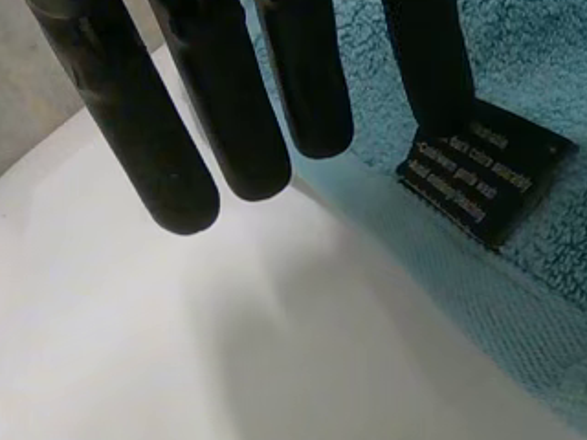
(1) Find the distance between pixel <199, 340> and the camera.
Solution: 20.5 centimetres.
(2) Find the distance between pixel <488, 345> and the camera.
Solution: 12.7 centimetres.
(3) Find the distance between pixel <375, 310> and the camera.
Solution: 15.9 centimetres.
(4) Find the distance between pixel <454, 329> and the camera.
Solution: 13.8 centimetres.
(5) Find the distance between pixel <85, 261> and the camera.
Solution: 32.1 centimetres.
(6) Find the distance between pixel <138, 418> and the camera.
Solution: 19.7 centimetres.
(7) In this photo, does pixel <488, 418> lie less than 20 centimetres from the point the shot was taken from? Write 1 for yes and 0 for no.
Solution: 1
